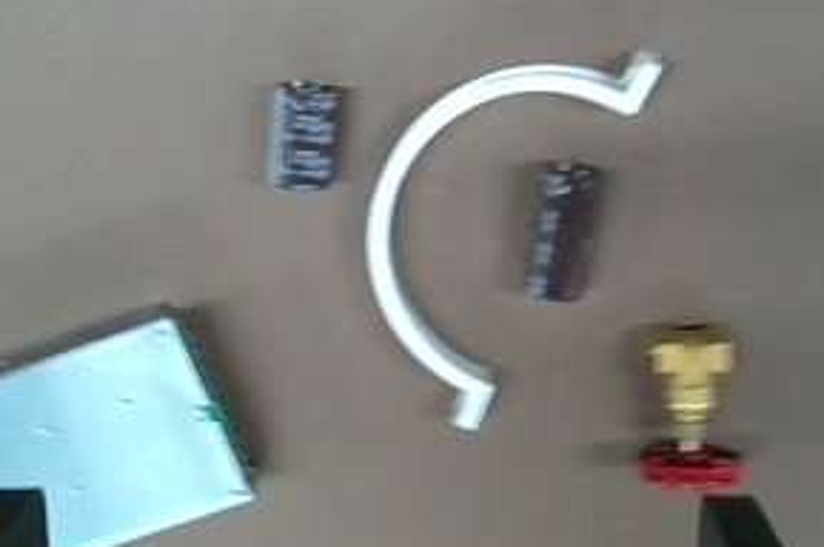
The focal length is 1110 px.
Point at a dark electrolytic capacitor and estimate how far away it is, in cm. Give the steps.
Pixel: (563, 237)
Endpoints: (553, 300), (576, 163)
Span in pixels = √((576 - 553)² + (300 - 163)²) = 139 px
Real span ≈ 6.6 cm
Depth = focal length · real span / span in pixels = 1110 · 6.6 / 139 = 52.7 cm
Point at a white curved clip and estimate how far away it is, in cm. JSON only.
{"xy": [563, 81], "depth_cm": 50.0}
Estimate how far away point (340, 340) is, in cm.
55.2
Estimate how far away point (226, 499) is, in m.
0.53
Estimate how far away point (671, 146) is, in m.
0.53
